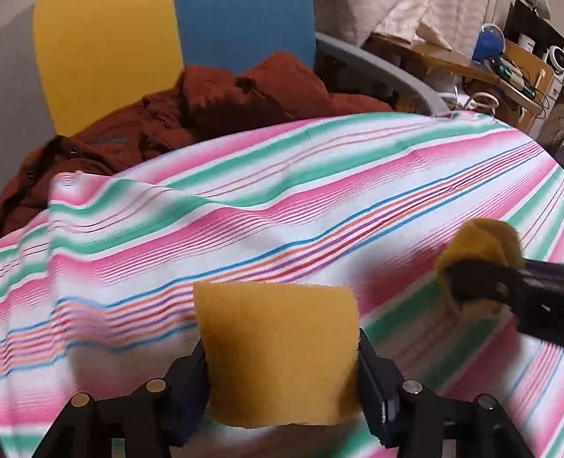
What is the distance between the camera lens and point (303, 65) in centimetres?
27.8

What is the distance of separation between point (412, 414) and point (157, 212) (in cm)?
18.7

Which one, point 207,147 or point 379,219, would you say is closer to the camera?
point 379,219

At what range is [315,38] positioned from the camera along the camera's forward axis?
2.110 ft

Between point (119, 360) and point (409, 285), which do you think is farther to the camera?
point (409, 285)

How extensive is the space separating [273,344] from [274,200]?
0.124 m

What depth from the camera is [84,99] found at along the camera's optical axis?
1.631ft

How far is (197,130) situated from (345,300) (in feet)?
1.365

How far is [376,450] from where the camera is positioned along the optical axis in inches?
3.81

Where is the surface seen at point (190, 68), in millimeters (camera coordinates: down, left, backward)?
(-345, 189, -478)

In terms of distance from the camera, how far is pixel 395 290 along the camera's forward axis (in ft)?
0.514

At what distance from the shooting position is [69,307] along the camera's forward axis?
4.72 inches

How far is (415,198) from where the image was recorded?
0.675ft

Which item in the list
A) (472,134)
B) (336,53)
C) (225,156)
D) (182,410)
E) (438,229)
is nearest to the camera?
(182,410)

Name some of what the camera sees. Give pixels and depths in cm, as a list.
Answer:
- flat yellow sponge [278, 352]: 8.6 cm
- sock [481, 248]: 11.8 cm
- cluttered wooden desk [466, 63]: 64.5 cm
- striped tablecloth [245, 226]: 17.2 cm

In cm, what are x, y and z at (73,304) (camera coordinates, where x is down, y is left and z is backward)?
(4.1, 12.5, -12.3)

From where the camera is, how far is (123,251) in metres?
0.165

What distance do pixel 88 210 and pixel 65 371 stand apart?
0.133m
